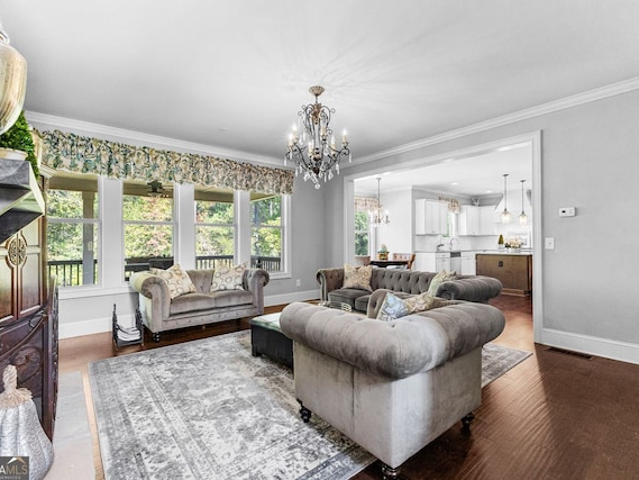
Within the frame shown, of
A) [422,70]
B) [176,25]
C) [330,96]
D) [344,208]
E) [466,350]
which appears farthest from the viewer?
[344,208]

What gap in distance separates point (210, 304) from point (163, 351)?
83 centimetres

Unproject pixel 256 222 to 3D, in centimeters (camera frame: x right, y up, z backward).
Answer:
(-114, 32, -597)

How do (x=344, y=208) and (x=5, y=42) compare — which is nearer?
(x=5, y=42)

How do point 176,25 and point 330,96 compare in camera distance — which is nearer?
point 176,25

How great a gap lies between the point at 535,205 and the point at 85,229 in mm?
5639

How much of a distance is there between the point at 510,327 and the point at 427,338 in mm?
3741

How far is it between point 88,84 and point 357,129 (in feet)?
9.96

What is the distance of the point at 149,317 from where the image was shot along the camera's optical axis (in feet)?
12.7

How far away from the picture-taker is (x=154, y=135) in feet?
15.2

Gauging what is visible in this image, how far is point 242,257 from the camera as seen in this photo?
564 cm

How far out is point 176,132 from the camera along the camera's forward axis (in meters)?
4.52

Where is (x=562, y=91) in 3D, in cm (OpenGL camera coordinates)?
(248, 152, -342)

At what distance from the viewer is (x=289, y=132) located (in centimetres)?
451

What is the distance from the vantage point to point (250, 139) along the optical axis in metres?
4.88

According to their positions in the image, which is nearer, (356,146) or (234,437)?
(234,437)

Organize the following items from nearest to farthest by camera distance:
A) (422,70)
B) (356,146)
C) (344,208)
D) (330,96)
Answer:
(422,70)
(330,96)
(356,146)
(344,208)

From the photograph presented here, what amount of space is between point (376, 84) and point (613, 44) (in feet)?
6.01

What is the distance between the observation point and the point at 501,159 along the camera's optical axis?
6.04 metres

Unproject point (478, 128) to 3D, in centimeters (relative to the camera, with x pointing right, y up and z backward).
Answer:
(207, 145, -435)

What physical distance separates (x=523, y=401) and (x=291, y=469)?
1796mm

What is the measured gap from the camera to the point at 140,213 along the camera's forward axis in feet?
15.6

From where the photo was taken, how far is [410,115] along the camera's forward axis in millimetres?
3997
